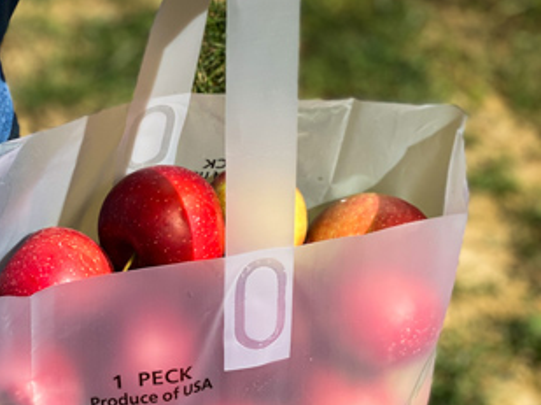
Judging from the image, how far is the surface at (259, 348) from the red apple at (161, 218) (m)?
0.107 meters
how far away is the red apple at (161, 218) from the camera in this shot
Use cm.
91.9 centimeters
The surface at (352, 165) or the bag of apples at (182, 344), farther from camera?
the surface at (352, 165)
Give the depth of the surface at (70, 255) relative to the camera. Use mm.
902 millimeters
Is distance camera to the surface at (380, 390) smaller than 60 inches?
yes
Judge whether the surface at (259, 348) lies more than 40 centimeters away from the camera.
yes
